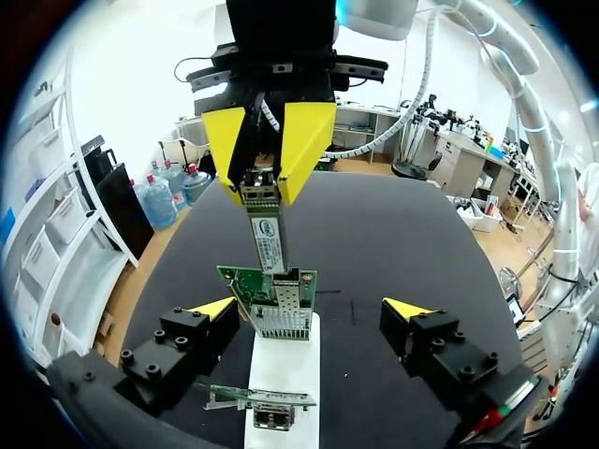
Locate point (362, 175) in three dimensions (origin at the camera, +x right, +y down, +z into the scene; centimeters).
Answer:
(15.4, -15.3, 53.7)

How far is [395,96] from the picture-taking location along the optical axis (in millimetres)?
2032

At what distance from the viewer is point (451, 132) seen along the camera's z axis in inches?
64.00

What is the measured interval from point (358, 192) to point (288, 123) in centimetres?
40.1

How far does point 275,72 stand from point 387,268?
30.5 cm

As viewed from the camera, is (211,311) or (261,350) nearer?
(211,311)

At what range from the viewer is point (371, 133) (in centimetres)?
219.4

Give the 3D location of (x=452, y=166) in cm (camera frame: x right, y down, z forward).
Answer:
(131.3, -56.5, 138.5)

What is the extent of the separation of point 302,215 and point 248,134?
0.967ft

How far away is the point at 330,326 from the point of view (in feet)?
0.76

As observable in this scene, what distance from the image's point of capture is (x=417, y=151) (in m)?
1.86

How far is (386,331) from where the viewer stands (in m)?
0.10

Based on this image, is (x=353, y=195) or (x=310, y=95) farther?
(x=353, y=195)

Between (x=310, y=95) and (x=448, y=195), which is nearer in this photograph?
(x=310, y=95)

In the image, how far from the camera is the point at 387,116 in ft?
6.89

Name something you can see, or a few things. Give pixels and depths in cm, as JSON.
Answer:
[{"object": "optical module", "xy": [268, 234], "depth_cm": 9.5}, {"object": "green circuit board", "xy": [242, 276], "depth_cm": 12.2}, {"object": "metal port", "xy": [287, 295], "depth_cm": 13.1}]

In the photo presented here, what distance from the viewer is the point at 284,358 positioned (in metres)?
0.19

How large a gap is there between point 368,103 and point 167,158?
2552 mm
